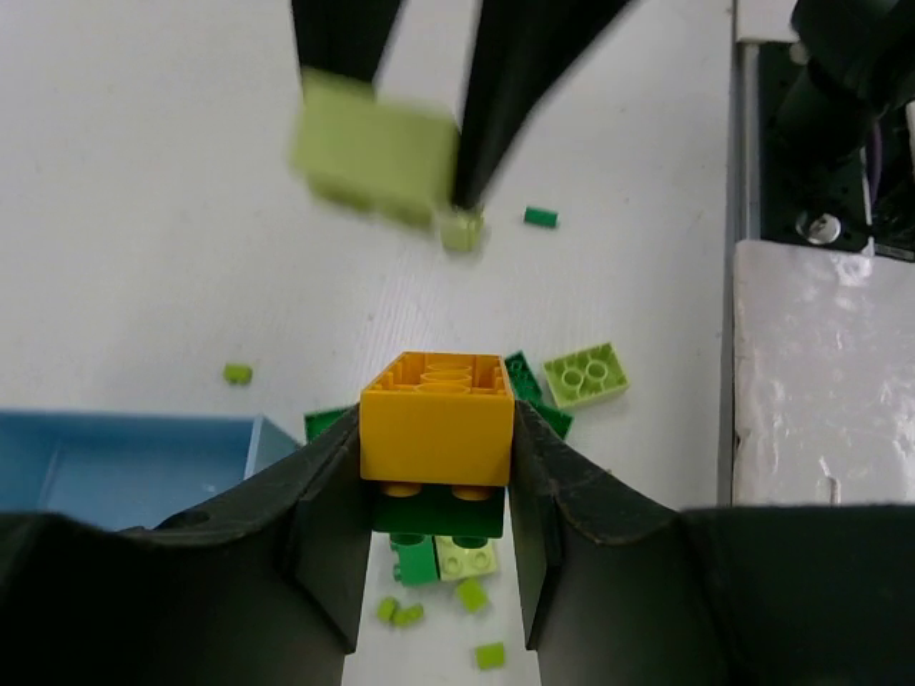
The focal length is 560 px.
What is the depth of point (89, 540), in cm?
3.9
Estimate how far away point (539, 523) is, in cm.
7.8
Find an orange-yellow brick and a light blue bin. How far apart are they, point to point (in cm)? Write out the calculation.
Orange-yellow brick: at (426, 432), depth: about 11.4 cm
Light blue bin: at (116, 472), depth: about 35.3 cm
Offset across the image: about 22.1 cm
Depth offset = 35.3 - 11.4 = 23.9 cm
Straight-line distance = sqrt(offset across the image^2 + depth offset^2) = sqrt(22.1^2 + 23.9^2) = 32.6 cm
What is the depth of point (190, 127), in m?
0.47
